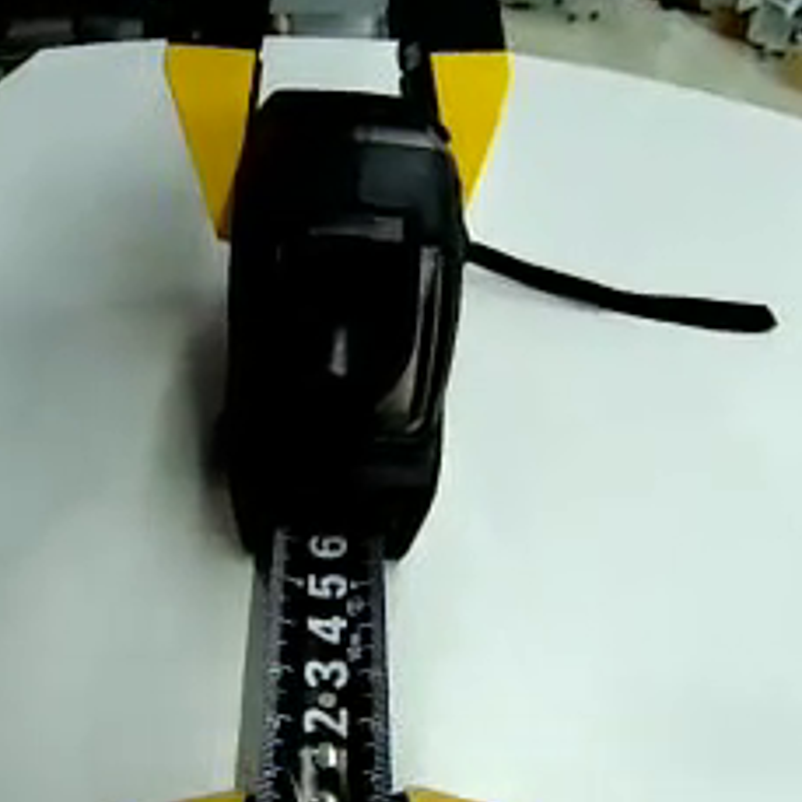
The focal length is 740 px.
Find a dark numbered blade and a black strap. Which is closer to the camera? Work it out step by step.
Dark numbered blade: at (323, 779), depth ~ 11.6 cm
Black strap: at (681, 309), depth ~ 24.6 cm
Compare the depths: 11.6 < 24.6
Closer to the camera: dark numbered blade
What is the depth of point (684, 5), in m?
3.985
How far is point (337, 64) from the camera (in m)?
0.446
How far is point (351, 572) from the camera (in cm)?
14.7
